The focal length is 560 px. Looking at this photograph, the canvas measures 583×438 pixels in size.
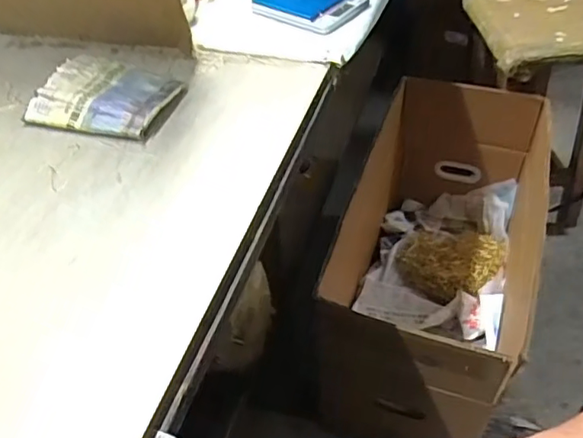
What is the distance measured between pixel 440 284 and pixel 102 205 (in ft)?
2.694

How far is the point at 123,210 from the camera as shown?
1.625ft

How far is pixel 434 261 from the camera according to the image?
120.0cm

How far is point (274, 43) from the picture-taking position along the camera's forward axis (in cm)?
70.2

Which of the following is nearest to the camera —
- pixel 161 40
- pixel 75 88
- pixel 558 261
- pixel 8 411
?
pixel 8 411

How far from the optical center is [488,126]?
3.955ft

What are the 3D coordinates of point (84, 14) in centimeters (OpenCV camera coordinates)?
(-25.7, -25.4, 68.9)

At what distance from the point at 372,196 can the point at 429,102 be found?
26.4 centimetres

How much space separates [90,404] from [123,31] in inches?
19.26

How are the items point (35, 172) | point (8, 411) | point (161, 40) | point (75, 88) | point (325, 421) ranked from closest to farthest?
1. point (8, 411)
2. point (35, 172)
3. point (75, 88)
4. point (161, 40)
5. point (325, 421)

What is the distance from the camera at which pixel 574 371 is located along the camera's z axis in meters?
1.166

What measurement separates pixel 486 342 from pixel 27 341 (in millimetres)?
850

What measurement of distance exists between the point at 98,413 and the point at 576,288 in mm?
1259

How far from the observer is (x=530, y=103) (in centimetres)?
112.0

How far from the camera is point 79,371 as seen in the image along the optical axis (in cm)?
38.2

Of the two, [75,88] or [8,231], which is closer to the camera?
[8,231]

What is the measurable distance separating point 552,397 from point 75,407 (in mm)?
1023

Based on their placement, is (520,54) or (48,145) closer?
(48,145)

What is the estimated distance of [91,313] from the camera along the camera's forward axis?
1.359ft

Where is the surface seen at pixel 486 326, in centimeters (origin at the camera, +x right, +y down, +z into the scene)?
(36.3, 20.1, 103.4)

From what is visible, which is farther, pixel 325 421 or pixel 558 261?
pixel 558 261

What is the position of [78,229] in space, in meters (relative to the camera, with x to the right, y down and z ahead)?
(-0.184, 0.009, 0.480)

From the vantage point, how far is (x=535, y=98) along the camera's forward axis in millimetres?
1118
